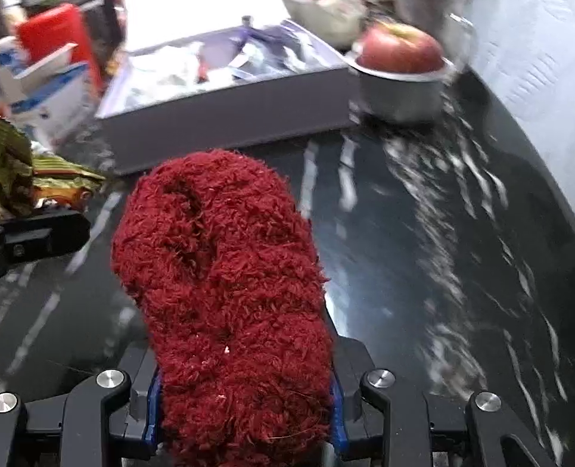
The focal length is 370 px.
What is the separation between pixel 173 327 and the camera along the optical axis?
8.7 cm

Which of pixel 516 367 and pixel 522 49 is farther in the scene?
pixel 522 49

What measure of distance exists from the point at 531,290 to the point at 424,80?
0.178m

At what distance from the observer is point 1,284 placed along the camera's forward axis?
0.213 meters

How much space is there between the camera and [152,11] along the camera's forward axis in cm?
44.3

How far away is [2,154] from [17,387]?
0.138 metres

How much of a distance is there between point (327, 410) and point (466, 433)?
35 millimetres

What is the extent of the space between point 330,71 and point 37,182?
240 mm

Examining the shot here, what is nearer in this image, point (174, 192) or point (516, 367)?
point (174, 192)

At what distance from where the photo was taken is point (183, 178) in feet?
0.373

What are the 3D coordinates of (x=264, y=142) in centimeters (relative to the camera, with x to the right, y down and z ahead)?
(-2.0, -7.9, 31.2)

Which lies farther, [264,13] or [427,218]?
[264,13]

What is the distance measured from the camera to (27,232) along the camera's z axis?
0.120 metres

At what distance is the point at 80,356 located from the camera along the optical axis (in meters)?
0.174

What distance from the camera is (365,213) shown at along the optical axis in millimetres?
240

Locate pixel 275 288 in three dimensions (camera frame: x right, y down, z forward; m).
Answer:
(-0.003, 0.014, 0.092)

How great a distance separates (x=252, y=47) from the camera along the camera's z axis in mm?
375

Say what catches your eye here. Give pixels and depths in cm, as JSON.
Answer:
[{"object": "snack bag", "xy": [3, 179], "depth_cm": 11.3}, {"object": "fluffy red slipper", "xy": [223, 280], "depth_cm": 9.2}]
